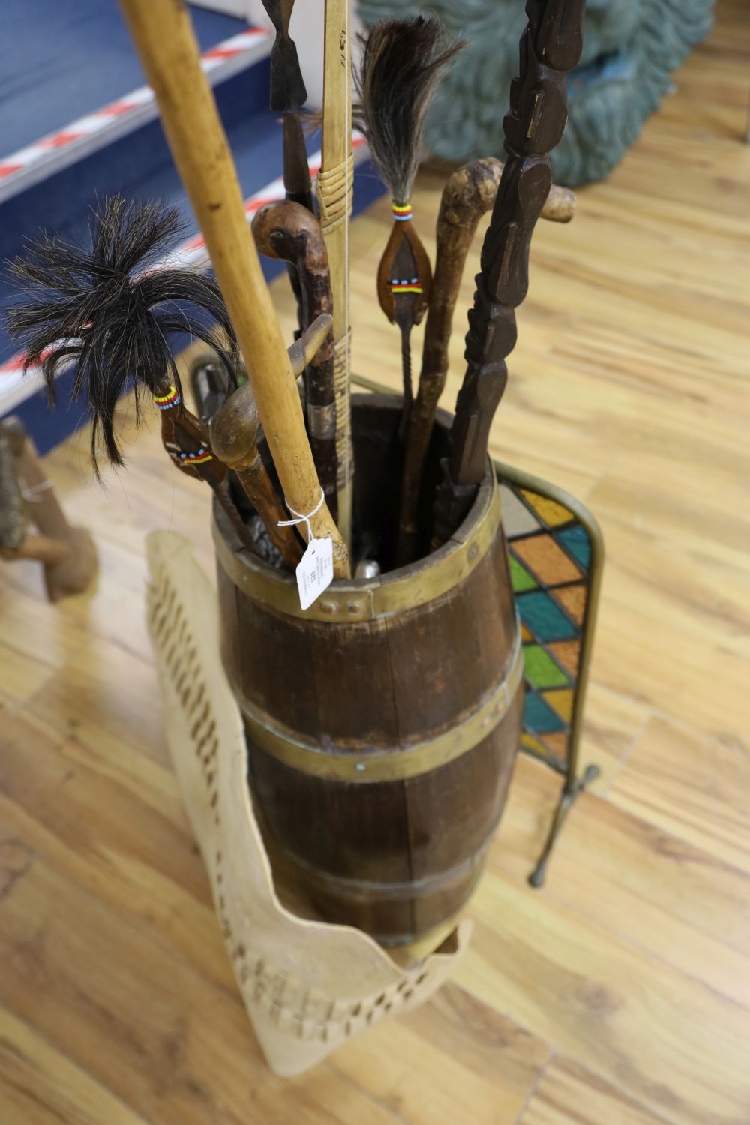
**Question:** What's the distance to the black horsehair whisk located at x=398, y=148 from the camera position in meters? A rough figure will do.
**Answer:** 1.3 meters.

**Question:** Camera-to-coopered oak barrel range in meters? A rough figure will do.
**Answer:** 1.4 meters.

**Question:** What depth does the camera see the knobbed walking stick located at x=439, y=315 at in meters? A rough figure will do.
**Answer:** 1.4 meters.

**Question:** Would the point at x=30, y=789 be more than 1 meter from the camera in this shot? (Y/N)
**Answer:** Y.

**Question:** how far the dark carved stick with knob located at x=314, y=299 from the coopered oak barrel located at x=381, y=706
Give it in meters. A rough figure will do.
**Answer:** 0.4 meters.

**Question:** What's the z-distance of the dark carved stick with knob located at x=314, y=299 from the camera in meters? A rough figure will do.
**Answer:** 1.2 meters.

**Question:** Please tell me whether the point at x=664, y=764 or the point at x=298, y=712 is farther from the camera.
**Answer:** The point at x=664, y=764.

